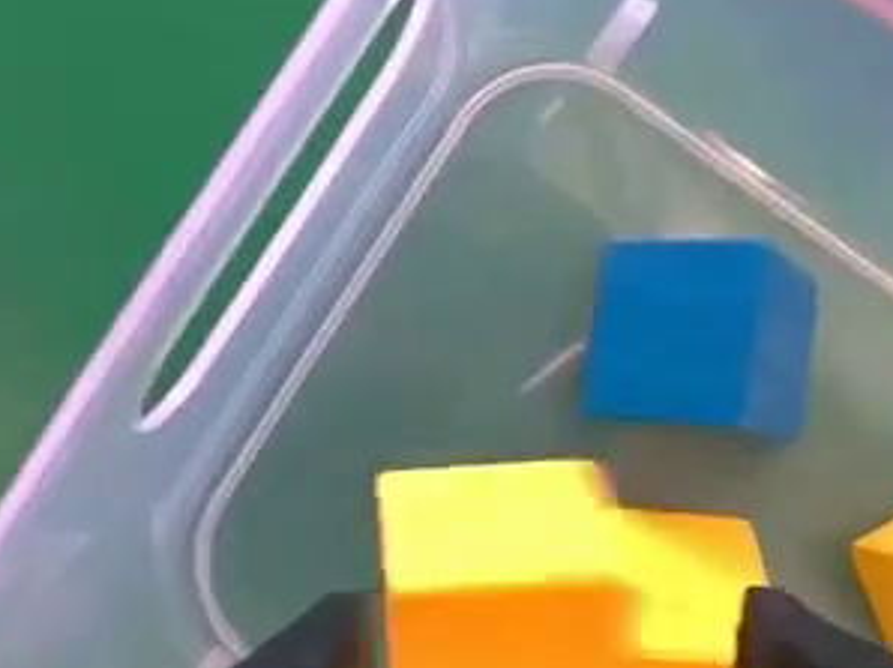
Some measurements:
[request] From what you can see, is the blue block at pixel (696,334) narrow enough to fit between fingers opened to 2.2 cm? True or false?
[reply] false
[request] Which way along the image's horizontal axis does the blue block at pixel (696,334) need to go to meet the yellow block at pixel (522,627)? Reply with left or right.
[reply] left
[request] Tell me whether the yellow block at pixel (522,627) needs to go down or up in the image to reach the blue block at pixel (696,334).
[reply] up
